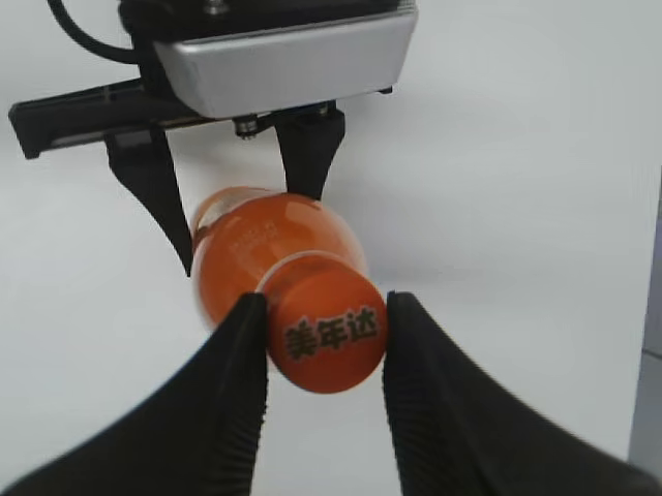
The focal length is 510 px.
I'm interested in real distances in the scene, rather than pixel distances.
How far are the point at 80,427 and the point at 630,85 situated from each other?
0.482 meters

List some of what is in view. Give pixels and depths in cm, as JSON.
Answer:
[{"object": "orange cap", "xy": [328, 333], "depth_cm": 11.3}]

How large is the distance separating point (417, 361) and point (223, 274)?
0.083 meters

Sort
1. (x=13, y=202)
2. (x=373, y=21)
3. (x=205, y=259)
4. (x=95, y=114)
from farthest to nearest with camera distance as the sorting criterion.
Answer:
1. (x=13, y=202)
2. (x=95, y=114)
3. (x=205, y=259)
4. (x=373, y=21)

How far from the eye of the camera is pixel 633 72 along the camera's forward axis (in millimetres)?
418

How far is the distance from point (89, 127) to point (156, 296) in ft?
0.527

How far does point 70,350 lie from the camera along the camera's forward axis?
12.81 inches

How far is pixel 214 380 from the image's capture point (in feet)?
0.269

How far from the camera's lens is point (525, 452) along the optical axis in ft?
0.207

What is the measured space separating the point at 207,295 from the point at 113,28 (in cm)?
23.5

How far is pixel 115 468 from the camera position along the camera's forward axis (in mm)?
60

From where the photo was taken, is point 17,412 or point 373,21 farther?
point 17,412

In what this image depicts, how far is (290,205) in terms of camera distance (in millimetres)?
173

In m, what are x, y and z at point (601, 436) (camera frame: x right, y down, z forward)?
(0.230, 0.178, 0.439)

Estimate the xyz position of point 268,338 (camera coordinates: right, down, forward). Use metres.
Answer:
(-0.015, 0.025, 0.114)

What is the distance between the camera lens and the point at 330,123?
0.230m

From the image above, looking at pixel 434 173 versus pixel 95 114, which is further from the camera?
pixel 434 173

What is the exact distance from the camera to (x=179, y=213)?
0.743 ft
